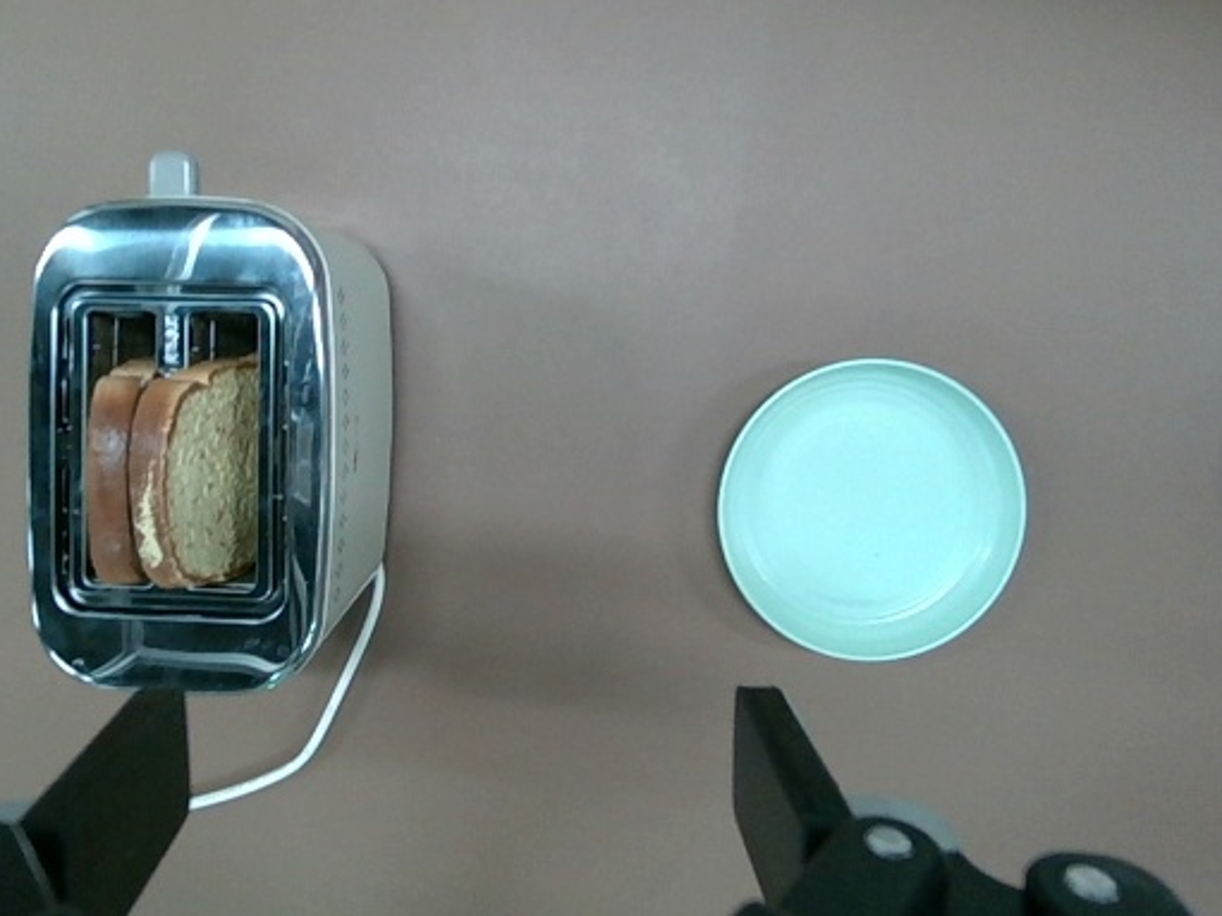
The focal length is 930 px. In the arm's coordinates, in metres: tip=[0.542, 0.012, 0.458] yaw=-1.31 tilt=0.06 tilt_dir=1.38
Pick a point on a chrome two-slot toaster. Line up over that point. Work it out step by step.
Chrome two-slot toaster: at (235, 328)
Where the gripper would land: (548, 402)
Offset right in the image ≈ -0.156 m
Offset up in the image ≈ 0.058 m
Image right, in the arm's axes = (cos(yaw), sin(yaw)) = (cos(-1.31), sin(-1.31)) = (0.258, -0.966)
Image up, in the arm's axes = (-sin(yaw), cos(yaw)) = (0.966, 0.258)
Move = offset right × image right + offset up × image up = -0.156 × (0.258, -0.966) + 0.058 × (0.966, 0.258) = (0.016, 0.166) m
New position = tip + move = (0.542, 0.012) + (0.016, 0.166) = (0.558, 0.178) m
Length of the move = √(0.016² + 0.166²) = 0.167 m
Already lined up (within 0.02 m)? 0.167 ≥ 0.02, so no
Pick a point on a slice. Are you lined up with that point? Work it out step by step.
Slice: at (192, 472)
Where the gripper would land: (548, 402)
Offset right in the image ≈ -0.160 m
Offset up in the image ≈ -0.007 m
Image right, in the arm's axes = (cos(yaw), sin(yaw)) = (cos(-1.31), sin(-1.31)) = (0.258, -0.966)
Image up, in the arm's axes = (-sin(yaw), cos(yaw)) = (0.966, 0.258)
Move = offset right × image right + offset up × image up = -0.160 × (0.258, -0.966) + (-0.007) × (0.966, 0.258) = (-0.048, 0.153) m
New position = tip + move = (0.542, 0.012) + (-0.048, 0.153) = (0.494, 0.165) m
Length of the move = √((-0.048)² + 0.153²) = 0.160 m
Lined up (within 0.02 m)? 0.160 ≥ 0.02, so no
